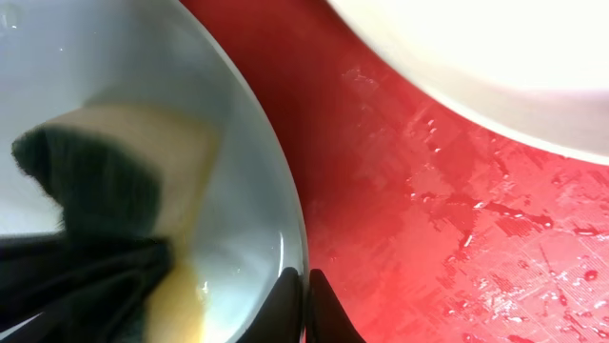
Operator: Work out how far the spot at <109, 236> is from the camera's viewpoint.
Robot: 9.7 cm
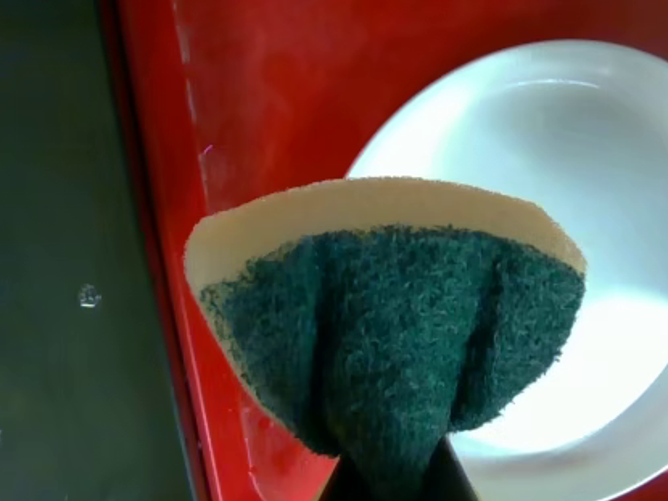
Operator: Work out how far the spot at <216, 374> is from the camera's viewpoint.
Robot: 20.6 cm
